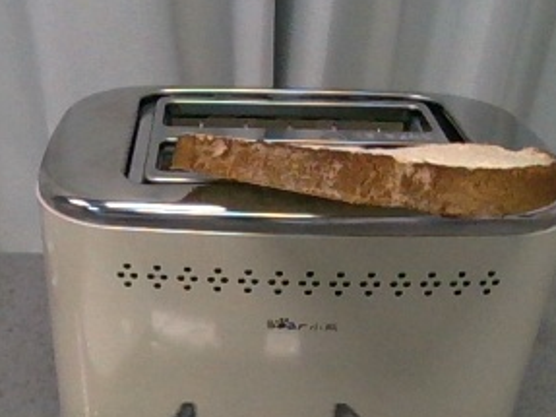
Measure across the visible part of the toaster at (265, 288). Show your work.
True size ≈ 23.1 cm
Edges: (49, 288), (549, 288)
Size in pixels = 549 - 49 = 500 px
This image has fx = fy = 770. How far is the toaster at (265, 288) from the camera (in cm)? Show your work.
Distance = focal length · true size / size in pixels = 770 · 23.1 / 500 = 35.6 cm
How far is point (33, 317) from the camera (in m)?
0.561
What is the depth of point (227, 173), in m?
0.311
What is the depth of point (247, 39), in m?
0.564
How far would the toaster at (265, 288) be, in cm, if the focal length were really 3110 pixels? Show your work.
Distance = focal length · true size / size in pixels = 3110 · 23.1 / 500 = 143.7 cm
